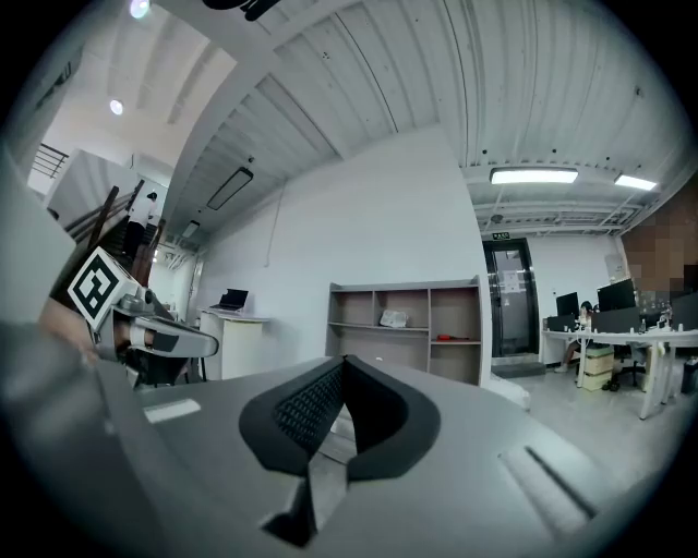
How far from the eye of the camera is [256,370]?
42.26 inches

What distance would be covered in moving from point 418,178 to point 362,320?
1.147 meters

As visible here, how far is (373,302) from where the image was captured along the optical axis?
92.8 centimetres

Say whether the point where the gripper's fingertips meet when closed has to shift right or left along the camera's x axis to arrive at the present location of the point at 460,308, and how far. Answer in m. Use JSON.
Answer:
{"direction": "right", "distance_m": 0.625}

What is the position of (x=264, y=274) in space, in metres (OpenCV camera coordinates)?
(-0.950, -0.035, 1.725)

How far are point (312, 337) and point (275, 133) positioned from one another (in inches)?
83.46

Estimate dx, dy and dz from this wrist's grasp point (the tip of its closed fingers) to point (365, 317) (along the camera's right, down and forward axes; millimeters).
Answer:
(115, 214, 957)

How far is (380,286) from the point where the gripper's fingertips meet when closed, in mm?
958

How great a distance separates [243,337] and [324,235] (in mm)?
1044

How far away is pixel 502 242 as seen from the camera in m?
2.363

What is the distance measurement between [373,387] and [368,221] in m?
1.260

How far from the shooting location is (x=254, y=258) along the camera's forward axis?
1.915 meters

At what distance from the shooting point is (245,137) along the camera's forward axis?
53.18 inches

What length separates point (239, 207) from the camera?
257.5 centimetres

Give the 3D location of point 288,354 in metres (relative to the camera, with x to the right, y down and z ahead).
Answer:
(-0.528, 0.674, 1.306)

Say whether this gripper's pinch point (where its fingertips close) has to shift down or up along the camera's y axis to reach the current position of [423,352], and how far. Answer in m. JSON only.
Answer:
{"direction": "down", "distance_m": 0.377}

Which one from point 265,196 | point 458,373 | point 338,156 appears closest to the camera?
point 458,373

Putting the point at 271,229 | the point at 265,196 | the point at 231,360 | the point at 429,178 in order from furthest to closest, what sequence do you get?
1. the point at 265,196
2. the point at 271,229
3. the point at 429,178
4. the point at 231,360

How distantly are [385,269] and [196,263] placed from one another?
16.095 ft

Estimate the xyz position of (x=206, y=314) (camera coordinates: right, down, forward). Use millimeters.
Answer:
(-1381, 361, 1283)

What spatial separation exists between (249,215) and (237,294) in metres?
1.459

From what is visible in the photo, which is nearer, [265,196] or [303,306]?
[303,306]

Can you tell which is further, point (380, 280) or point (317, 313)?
point (317, 313)

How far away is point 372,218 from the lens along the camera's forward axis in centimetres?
121.7

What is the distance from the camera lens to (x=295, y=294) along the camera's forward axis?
4.666ft

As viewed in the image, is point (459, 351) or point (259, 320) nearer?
point (459, 351)

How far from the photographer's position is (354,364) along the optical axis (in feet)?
0.296
